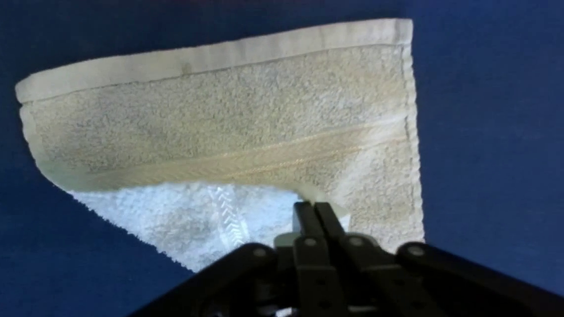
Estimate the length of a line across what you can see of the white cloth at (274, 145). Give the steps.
Actual size ≈ 23.4 cm
Edges: (40, 170), (416, 131)
Size in pixels = √((416 − 40)² + (170 − 131)²) = 378 px
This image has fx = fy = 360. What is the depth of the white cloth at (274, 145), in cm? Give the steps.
Depth = focal length × actual size ÷ size in pixels = 360 × 23.4 ÷ 378 = 22.3 cm
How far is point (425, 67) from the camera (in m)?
0.235
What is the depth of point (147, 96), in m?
0.210
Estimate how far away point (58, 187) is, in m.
0.216
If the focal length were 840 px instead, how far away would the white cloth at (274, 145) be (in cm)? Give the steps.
Depth = focal length × actual size ÷ size in pixels = 840 × 23.4 ÷ 378 = 52.0 cm
